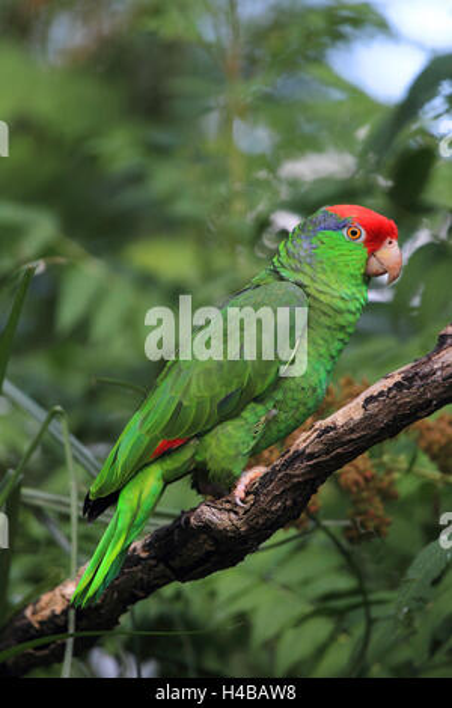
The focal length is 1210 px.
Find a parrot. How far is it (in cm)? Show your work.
Pixel: (241, 386)
Endpoints: (73, 603), (383, 217)
Span in pixels = sqrt((383 - 73)^2 + (603 - 217)^2) = 495 px
True span ≈ 31.0 cm
Distance = focal length * true span / span in pixels = 1210 * 31.0 / 495 = 75.8 cm
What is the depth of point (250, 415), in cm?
76.0
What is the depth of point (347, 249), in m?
0.769
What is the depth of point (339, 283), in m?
0.769
